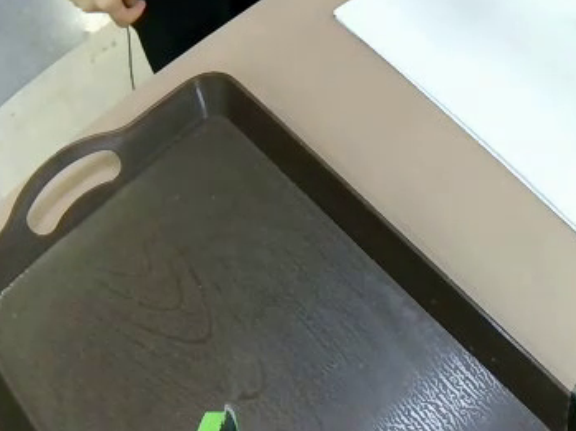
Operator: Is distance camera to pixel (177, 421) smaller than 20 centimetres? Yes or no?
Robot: no
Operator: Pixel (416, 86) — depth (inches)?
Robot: It's roughly 17.6 inches from the lens.
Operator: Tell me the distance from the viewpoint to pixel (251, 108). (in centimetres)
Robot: Estimated at 43.3 centimetres.
